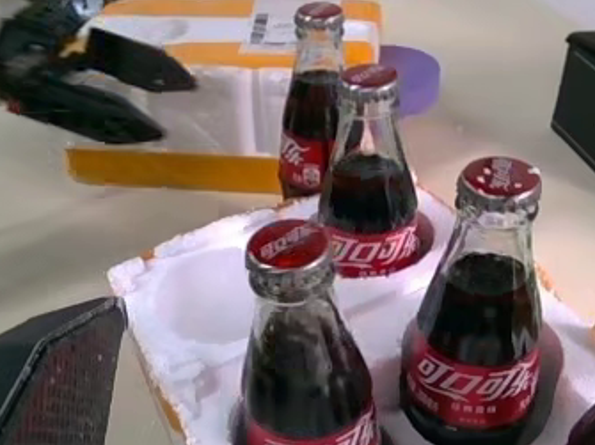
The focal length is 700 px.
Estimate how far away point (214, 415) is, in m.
0.289
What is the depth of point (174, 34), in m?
0.563
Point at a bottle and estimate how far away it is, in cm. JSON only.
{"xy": [313, 444], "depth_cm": 24.6}
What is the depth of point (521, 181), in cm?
23.4
